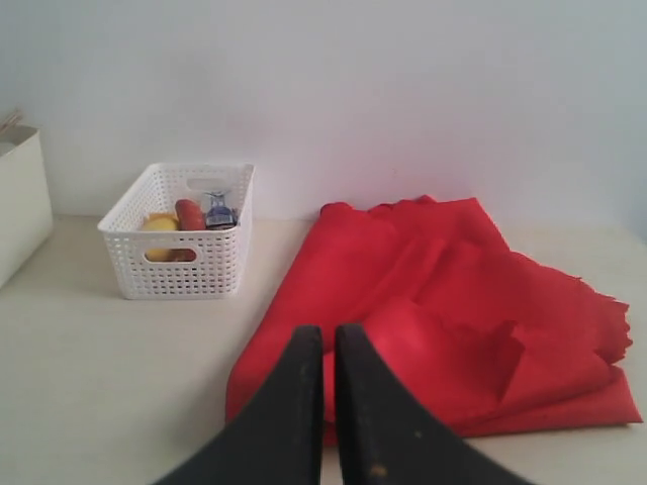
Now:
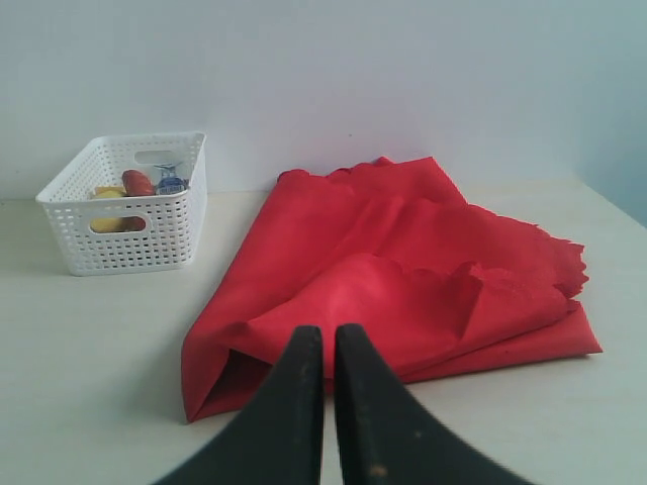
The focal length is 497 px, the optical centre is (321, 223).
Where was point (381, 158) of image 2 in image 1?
[424, 196]
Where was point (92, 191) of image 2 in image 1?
[146, 216]
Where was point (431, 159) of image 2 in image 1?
[474, 199]
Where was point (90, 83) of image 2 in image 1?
[151, 113]
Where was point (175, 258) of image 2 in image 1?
[221, 288]
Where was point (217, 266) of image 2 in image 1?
[260, 298]
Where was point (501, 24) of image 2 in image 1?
[554, 74]
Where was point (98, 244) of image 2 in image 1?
[151, 271]
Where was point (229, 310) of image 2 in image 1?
[272, 349]
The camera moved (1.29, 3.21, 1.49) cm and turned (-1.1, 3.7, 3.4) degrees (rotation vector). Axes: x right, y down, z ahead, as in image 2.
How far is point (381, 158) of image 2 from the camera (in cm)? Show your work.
Match in image 1: (424, 196)
Lens distortion: small
With the camera's turn undone = (424, 196) rotated by (1.1, -3.7, -3.4) degrees = (389, 182)
Disparity in y = 182 − 158 = 24 px
Pixels from centre = 182 − 223 = -41 px
Depth = (focal length × move down − pixels from centre × move ahead) ÷ disparity = (497 × 3.21 − (-41) × 1.49) ÷ 24 = (1595.37 − (-61.09)) ÷ 24 = 1656.46 ÷ 24 = 69.0 cm
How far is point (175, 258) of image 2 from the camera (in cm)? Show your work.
Match in image 1: (221, 288)
Lens distortion: small
With the camera's turn undone = (221, 288) rotated by (1.1, -3.7, -3.4) degrees = (191, 286)
Disparity in y = 286 − 258 = 28 px
Pixels from centre = 286 − 223 = 63 px
Depth = (focal length × move down − pixels from centre × move ahead) ÷ disparity = (497 × 3.21 − 63 × 1.49) ÷ 28 = (1595.37 − 93.87) ÷ 28 = 1501.5 ÷ 28 = 53.6 cm
